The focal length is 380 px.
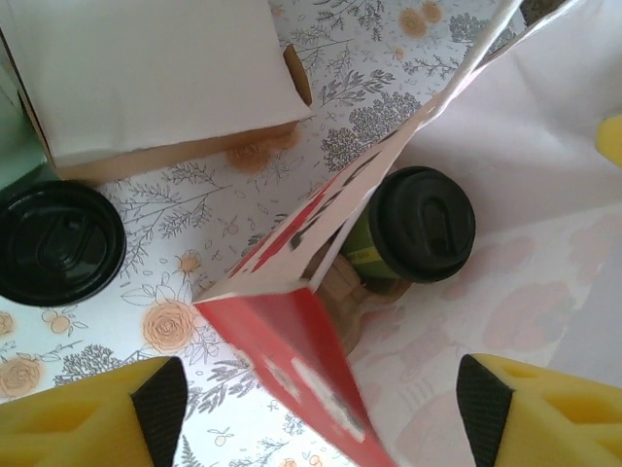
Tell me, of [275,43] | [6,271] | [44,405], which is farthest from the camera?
[275,43]

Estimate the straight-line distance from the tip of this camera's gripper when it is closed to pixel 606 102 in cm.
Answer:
21.5

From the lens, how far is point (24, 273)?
266mm

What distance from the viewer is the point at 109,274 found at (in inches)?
11.02

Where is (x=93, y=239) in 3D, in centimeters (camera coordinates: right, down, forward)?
(-16.8, 0.4, 28.6)

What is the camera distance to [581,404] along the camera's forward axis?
0.071 m

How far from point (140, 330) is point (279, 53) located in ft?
0.874

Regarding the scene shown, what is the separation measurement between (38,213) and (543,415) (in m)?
0.325

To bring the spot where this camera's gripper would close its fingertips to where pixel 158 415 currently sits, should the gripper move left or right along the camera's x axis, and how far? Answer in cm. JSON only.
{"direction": "left", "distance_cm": 3.5}

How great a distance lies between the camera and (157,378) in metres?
0.080

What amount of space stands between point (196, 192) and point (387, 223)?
6.93 inches

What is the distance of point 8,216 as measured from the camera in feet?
0.862

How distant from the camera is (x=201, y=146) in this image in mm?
310

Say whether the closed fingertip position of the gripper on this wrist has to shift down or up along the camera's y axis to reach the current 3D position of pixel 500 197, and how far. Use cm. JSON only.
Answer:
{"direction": "up", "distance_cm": 6.1}

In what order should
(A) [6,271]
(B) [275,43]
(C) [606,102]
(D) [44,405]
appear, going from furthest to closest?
1. (B) [275,43]
2. (A) [6,271]
3. (C) [606,102]
4. (D) [44,405]

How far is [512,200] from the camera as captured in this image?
0.268 m

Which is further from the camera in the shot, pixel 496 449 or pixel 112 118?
pixel 112 118

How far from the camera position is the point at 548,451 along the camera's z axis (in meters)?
0.059

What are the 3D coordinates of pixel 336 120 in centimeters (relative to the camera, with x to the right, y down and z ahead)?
(2.4, -12.2, 40.7)

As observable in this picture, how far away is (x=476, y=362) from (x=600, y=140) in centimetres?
16.5

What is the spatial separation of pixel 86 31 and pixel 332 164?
9.35 inches

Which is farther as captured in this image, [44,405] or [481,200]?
[481,200]

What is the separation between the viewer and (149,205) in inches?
12.73

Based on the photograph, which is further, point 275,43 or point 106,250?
point 275,43

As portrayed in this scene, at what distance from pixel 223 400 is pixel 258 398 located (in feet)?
0.099

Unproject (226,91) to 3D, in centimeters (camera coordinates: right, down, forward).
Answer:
(-7.2, -11.6, 30.9)

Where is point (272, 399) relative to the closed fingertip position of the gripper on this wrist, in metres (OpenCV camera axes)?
(-0.039, 0.112, 0.240)
